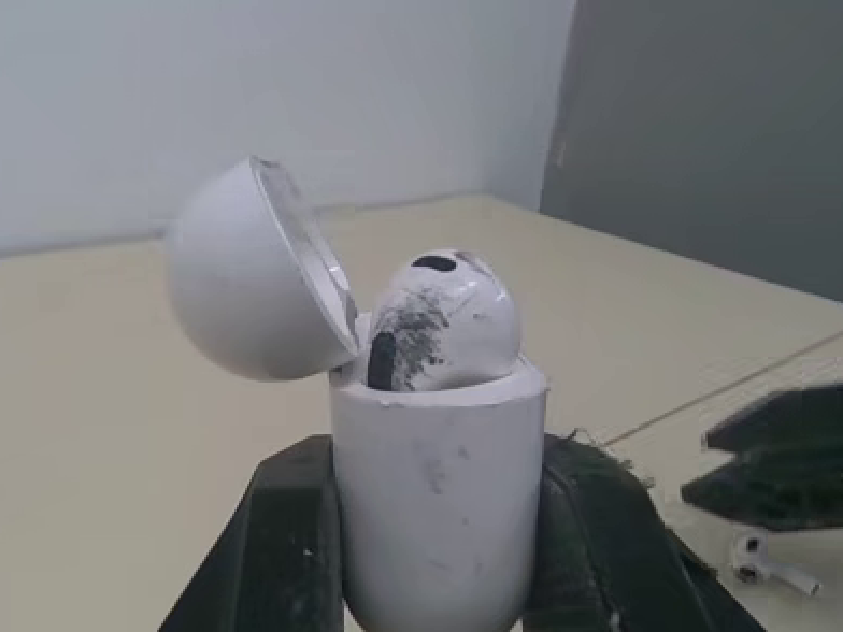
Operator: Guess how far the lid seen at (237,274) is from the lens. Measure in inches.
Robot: Approximately 2.7 inches.
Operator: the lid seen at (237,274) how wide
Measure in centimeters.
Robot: Approximately 1.5 centimeters.
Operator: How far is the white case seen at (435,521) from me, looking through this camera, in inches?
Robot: Approximately 2.9 inches.
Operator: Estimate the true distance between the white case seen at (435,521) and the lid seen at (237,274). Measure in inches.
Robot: Approximately 1.1 inches.
